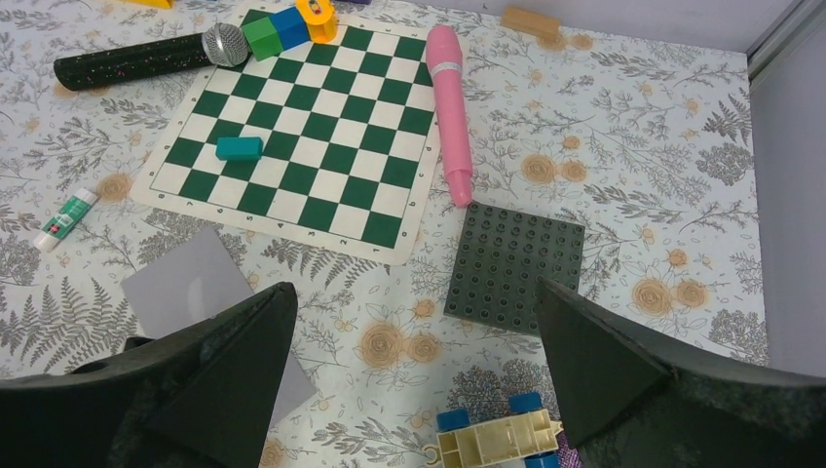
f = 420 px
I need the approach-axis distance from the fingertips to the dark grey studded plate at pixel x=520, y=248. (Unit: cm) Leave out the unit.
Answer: 19.5
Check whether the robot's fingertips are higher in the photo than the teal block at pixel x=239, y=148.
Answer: nope
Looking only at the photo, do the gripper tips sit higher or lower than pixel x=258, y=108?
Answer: lower
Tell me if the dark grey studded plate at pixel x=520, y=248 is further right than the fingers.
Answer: yep
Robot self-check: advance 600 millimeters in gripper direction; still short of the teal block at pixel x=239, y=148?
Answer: nope
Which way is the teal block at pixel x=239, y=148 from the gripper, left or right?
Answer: left
